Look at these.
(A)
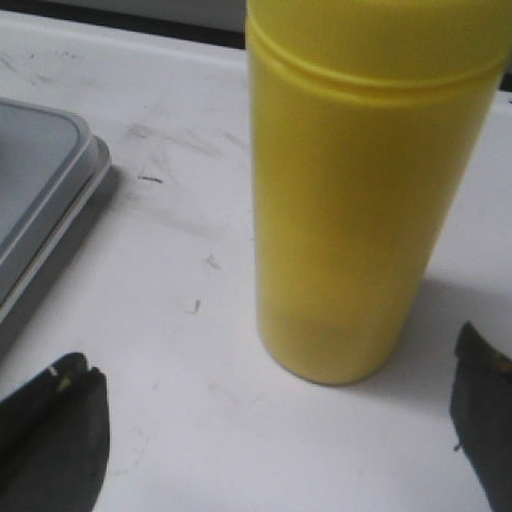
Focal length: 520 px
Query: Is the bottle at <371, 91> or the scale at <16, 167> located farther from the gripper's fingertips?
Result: the scale
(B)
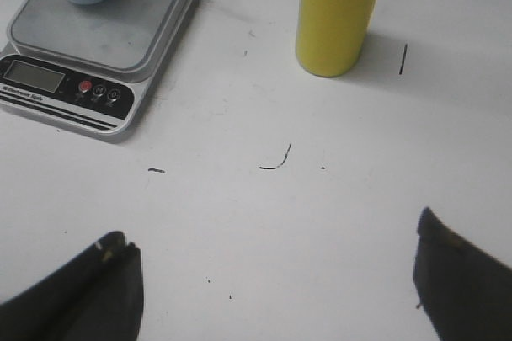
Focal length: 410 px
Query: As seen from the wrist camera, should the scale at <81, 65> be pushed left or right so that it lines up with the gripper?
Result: right
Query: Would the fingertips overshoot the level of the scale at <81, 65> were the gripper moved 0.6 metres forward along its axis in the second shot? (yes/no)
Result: yes
